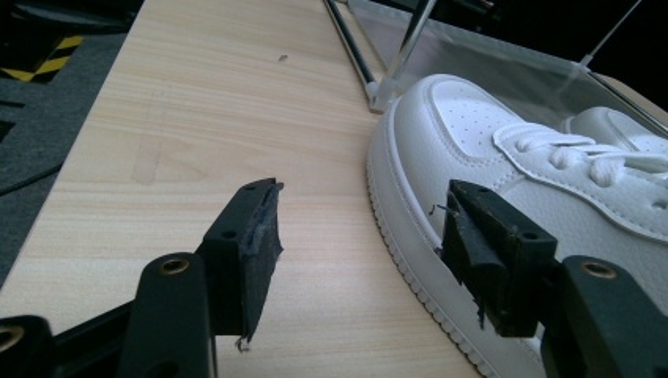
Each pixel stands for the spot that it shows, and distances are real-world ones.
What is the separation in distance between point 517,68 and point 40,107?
117.7 cm

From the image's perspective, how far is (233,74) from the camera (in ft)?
0.800

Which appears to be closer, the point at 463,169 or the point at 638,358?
the point at 638,358

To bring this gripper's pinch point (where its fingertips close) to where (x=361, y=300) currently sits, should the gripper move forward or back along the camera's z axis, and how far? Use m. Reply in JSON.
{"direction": "forward", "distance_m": 0.036}

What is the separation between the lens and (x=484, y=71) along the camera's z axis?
409 millimetres

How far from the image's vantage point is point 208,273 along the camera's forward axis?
7.2cm

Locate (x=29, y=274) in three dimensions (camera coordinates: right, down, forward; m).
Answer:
(-0.105, 0.029, 0.117)

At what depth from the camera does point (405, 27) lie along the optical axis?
42.9 cm

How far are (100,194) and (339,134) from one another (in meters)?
0.141

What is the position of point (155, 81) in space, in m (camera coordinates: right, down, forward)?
(-0.111, -0.067, 0.211)

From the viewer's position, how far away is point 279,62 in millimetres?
278

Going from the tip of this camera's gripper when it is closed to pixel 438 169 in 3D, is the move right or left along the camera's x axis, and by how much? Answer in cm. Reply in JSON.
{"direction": "right", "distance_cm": 3.8}

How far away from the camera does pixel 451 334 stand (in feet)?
0.483

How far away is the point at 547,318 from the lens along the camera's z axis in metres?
0.070

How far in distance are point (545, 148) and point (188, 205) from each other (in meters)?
0.157

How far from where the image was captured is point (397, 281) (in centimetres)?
16.3

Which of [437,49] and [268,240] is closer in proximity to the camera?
[268,240]

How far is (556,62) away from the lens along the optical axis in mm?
575

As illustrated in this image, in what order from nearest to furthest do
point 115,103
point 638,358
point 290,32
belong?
point 638,358 → point 115,103 → point 290,32

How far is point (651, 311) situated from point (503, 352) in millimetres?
88

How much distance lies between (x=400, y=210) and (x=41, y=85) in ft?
4.180

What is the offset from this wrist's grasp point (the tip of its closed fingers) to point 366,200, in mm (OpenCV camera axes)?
(9, -1, 81)

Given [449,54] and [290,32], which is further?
[449,54]

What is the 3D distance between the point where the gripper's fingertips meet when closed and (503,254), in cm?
4.8

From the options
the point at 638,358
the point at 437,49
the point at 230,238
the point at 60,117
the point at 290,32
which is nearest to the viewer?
the point at 638,358

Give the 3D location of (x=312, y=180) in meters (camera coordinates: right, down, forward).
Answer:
(-0.012, -0.005, 0.193)

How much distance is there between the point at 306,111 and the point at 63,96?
3.643 ft
